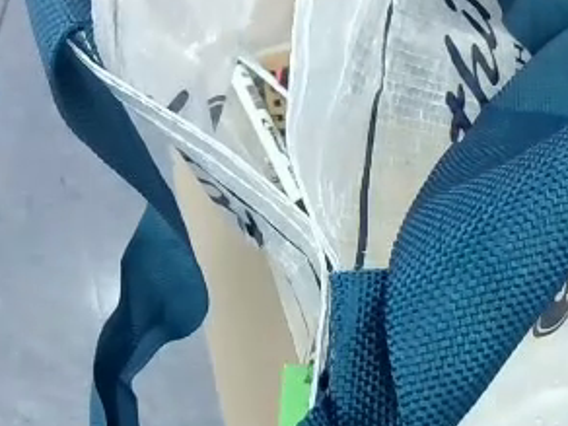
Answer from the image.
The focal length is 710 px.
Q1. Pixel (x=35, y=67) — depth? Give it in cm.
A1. 143

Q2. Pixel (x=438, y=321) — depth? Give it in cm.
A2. 12

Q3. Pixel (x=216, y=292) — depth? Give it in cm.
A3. 42

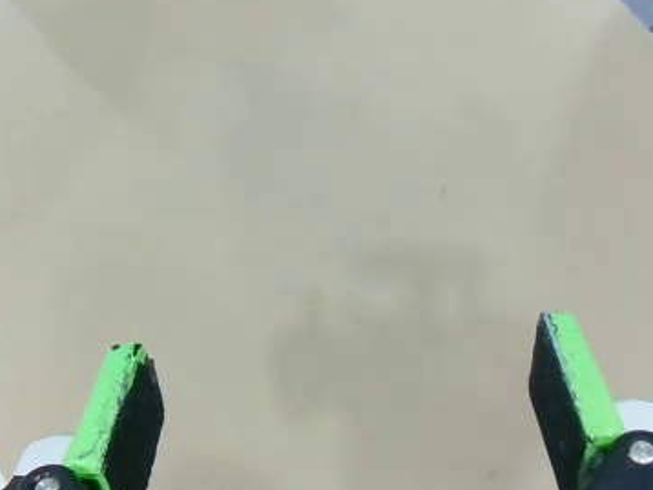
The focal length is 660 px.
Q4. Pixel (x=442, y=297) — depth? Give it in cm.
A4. 44

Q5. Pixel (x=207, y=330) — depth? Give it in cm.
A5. 45

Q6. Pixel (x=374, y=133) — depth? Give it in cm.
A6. 46

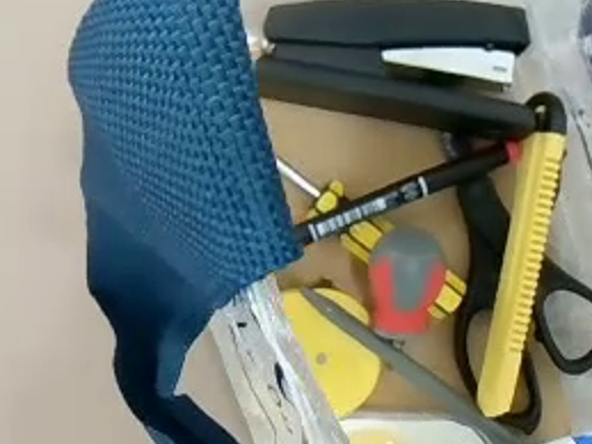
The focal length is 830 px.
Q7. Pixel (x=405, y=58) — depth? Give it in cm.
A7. 36

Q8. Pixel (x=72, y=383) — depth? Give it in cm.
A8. 38

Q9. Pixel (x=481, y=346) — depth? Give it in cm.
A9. 38

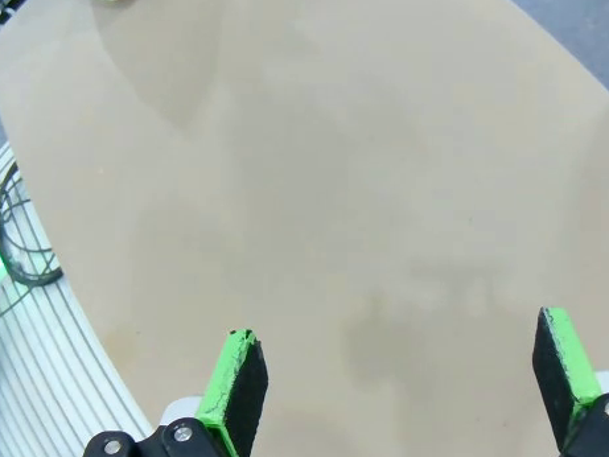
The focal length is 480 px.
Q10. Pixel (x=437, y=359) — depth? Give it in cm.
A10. 42

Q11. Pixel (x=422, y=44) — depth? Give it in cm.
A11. 48

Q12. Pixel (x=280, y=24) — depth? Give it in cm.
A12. 52

